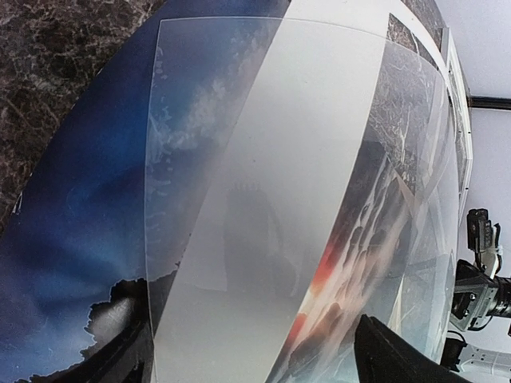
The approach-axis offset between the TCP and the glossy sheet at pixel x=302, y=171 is 0.081 meters.
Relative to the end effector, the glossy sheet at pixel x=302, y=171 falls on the right.
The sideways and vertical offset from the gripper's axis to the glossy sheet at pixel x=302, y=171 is 0.027 meters right and 0.036 meters up.
